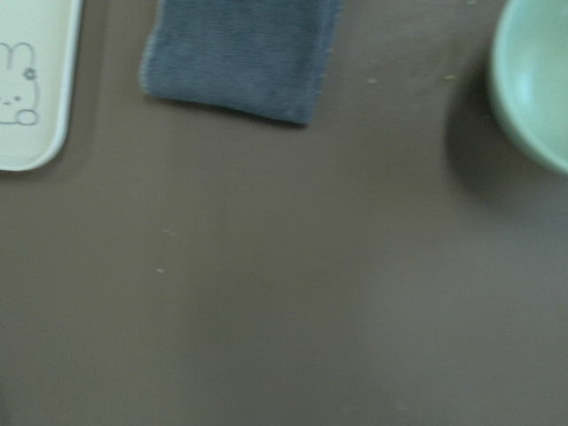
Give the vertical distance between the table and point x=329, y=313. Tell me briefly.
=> Relative to the table, the height of point x=329, y=313 is 0mm.
